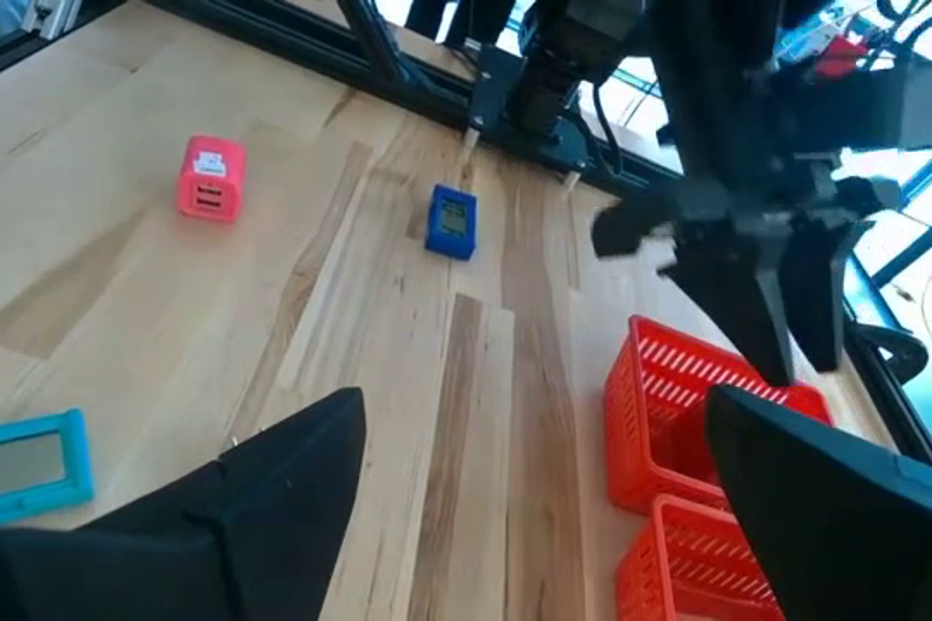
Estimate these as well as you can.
The basket at column 668, row 368 is the target. Which way does the red block at column 213, row 171 have to move in the image to reach it, right or left? Return JSON. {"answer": "right"}
If someone slid the red block at column 213, row 171 over to the basket at column 668, row 368, would it travel up or down in the frame? Return JSON. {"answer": "down"}
